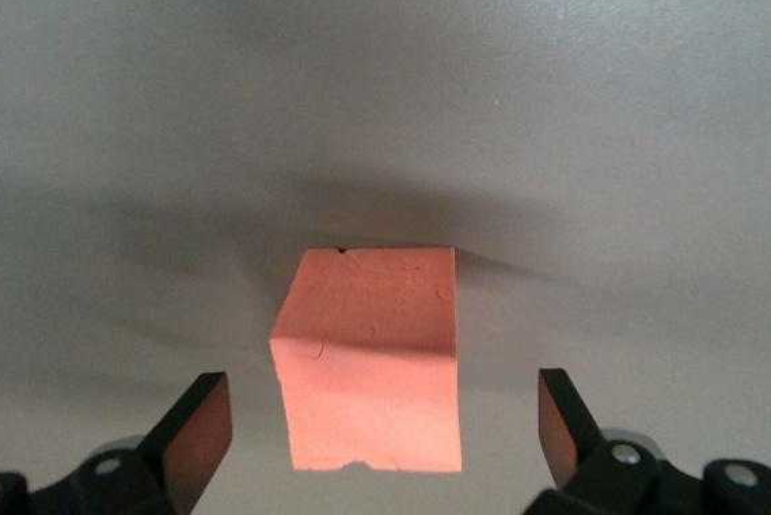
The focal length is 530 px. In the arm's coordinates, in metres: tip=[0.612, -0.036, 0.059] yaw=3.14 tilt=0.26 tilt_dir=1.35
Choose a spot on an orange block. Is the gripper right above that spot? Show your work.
Orange block: at (364, 334)
Going straight down, the gripper lands at: (385, 382)
Gap right in the picture ≈ -0.006 m
Gap up in the picture ≈ 0.016 m
Picture right, in the arm's axes = (cos(yaw), sin(yaw)) = (cos(3.14), sin(3.14)) = (-1.000, 0.002)
Picture up, in the arm's axes = (-sin(yaw), cos(yaw)) = (-0.002, -1.000)
Move = gap right × picture right + gap up × picture up = -0.006 × (-1.000, 0.002) + 0.016 × (-0.002, -1.000) = (0.006, -0.016) m
Target = tip + move = (0.612, -0.036) + (0.006, -0.016) = (0.618, -0.052) m
Length of the move = √(0.006² + (-0.016)²) = 0.017 m
Lined up (within 0.02 m)? 0.017 < 0.02, so yes
